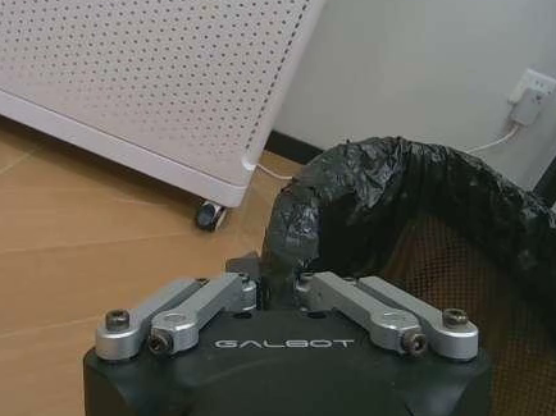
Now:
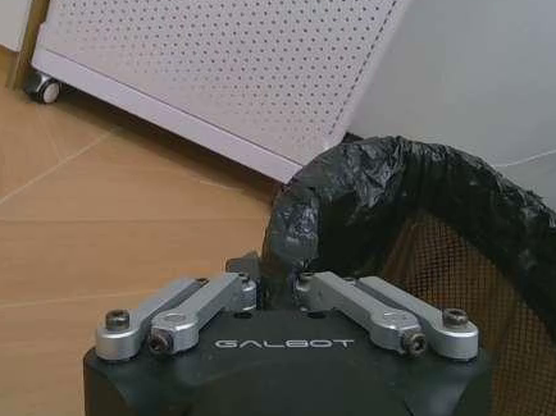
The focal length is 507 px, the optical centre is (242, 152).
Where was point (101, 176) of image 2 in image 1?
[12, 202]
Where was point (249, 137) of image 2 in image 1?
[167, 154]
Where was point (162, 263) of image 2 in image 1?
[67, 294]
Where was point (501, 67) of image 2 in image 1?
[429, 66]
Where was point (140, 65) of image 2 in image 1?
[51, 85]
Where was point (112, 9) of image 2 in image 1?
[17, 28]
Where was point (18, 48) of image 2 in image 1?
out of view
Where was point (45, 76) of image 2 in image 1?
out of view
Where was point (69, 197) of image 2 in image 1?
out of view
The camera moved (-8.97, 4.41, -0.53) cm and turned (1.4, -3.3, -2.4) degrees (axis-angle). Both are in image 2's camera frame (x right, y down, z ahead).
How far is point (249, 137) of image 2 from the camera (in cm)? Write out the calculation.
Same point in image 1: (167, 154)
Lens distortion: small
Without the rotation = (167, 154) rotated by (-1.4, 3.3, 2.4) degrees = (196, 164)
Shift in x = 196 − 249 = -53 px
Pixels from centre = 196 − 242 = -46 px
Depth = (focal length × move right − pixels from centre × move ahead) / shift = (507 × (-8.97) − (-46) × (-0.53)) / (-53) = (-4547.79 − 24.38) / (-53) = -4572.17 / (-53) = 86.3 cm
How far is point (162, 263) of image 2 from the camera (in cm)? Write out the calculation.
Same point in image 1: (67, 294)
Lens distortion: small
Without the rotation = (67, 294) rotated by (-1.4, 3.3, 2.4) degrees = (92, 298)
Shift in x = 92 − 162 = -70 px
Pixels from centre = 92 − 242 = -150 px
Depth = (focal length × move right − pixels from centre × move ahead) / shift = (507 × (-8.97) − (-150) × (-0.53)) / (-70) = (-4547.79 − 79.5) / (-70) = -4627.29 / (-70) = 66.1 cm
